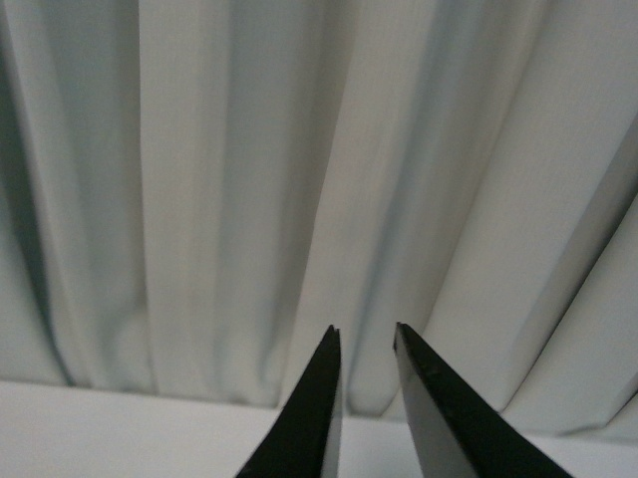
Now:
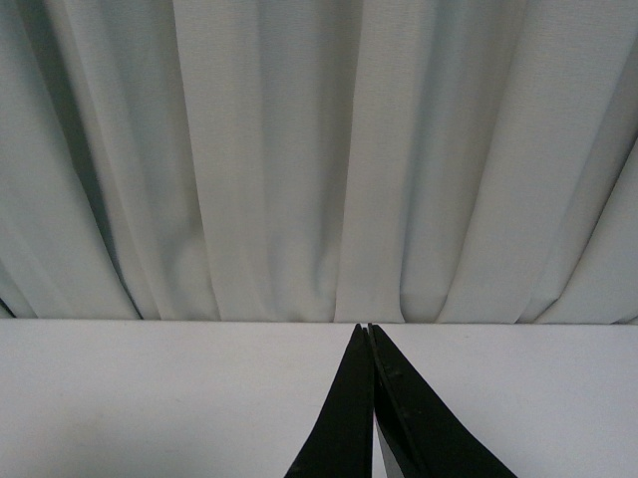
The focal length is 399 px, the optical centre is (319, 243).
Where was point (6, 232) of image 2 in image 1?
out of view
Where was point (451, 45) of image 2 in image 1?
[436, 174]
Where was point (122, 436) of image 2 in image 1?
out of view
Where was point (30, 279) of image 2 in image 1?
out of view
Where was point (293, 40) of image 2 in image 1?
[276, 116]
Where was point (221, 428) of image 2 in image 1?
out of view
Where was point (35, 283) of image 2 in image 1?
out of view
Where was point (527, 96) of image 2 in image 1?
[494, 250]
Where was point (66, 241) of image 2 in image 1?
out of view
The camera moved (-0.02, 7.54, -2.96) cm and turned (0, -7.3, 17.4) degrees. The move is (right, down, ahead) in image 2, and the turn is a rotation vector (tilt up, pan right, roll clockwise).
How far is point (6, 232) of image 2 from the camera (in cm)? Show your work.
Match in image 1: out of view, so can't triangulate
Depth by eye ≈ 41.8 cm
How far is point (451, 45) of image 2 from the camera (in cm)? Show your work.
Match in image 1: (436, 174)
Lens distortion: small
With the camera's turn undone = (436, 174) rotated by (0, 7.3, -17.4) degrees = (465, 130)
Shift in y = 130 − 45 = 85 px
Pixels from centre = 130 − 243 = -113 px
Depth = (focal length × move down − pixels from centre × move ahead) / shift = (399 × 7.54 − (-113) × (-2.96)) / 85 = (3008.46 − 334.48) / 85 = 2673.98 / 85 = 31.5 cm
